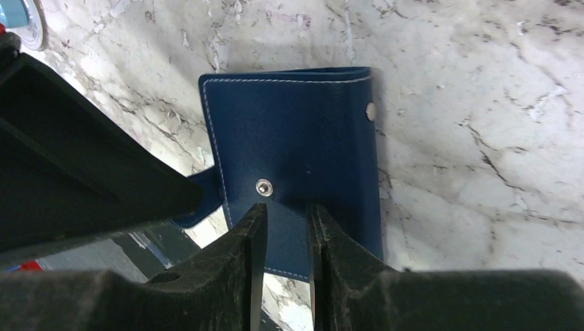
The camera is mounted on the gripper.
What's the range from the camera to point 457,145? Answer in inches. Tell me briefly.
Its depth is about 4.6 inches.
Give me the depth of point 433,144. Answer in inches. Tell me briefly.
Depth: 4.8 inches.
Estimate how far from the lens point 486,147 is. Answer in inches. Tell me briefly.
The camera is 4.4 inches from point 486,147.
